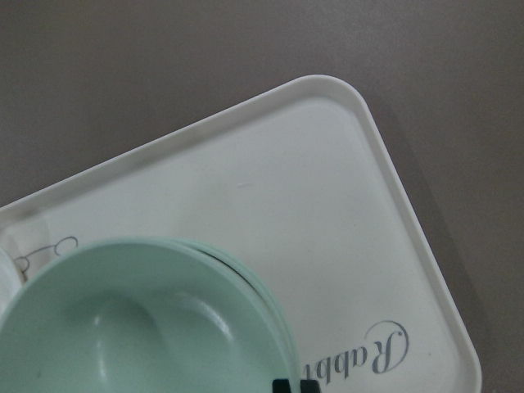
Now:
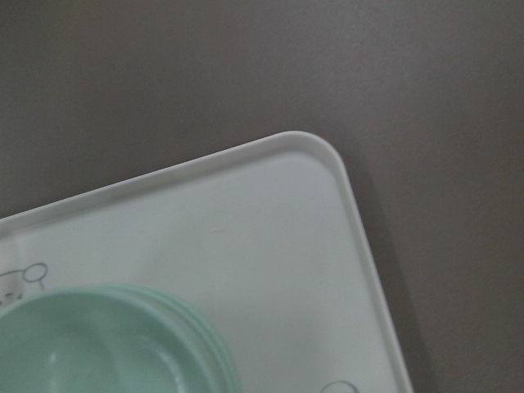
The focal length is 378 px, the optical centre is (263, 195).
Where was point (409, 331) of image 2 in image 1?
[449, 264]
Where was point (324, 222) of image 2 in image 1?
[350, 164]
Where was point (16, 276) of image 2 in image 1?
[48, 251]
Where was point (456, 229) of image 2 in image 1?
[488, 157]
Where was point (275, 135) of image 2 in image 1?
[292, 82]
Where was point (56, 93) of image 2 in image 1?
[67, 69]
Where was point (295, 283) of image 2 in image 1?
[327, 229]
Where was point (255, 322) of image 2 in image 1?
[290, 272]
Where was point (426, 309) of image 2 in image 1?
[465, 240]
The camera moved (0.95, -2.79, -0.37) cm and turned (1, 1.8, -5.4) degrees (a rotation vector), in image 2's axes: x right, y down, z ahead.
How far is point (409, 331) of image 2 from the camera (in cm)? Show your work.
Match in image 1: (449, 264)
Lens distortion: small
With the camera's turn undone = (449, 264) rotated by (-1, -1.8, 5.4) degrees = (428, 286)
Disparity in y = 286 - 331 = -45 px
Pixels from centre = 286 - 195 = 91 px
Depth = (focal length * move down - pixels from centre * move ahead) / disparity = (378 * (-2.79) - 91 * (-0.37)) / (-45) = (-1054.62 - (-33.67)) / (-45) = -1020.95 / (-45) = 22.7 cm
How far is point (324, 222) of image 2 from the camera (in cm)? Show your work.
Match in image 1: (350, 164)
Lens distortion: small
With the camera's turn undone = (350, 164) rotated by (-1, -1.8, 5.4) degrees = (340, 179)
Disparity in y = 179 - 222 = -43 px
Pixels from centre = 179 - 195 = -16 px
Depth = (focal length * move down - pixels from centre * move ahead) / disparity = (378 * (-2.79) - (-16) * (-0.37)) / (-43) = (-1054.62 - 5.92) / (-43) = -1060.54 / (-43) = 24.7 cm
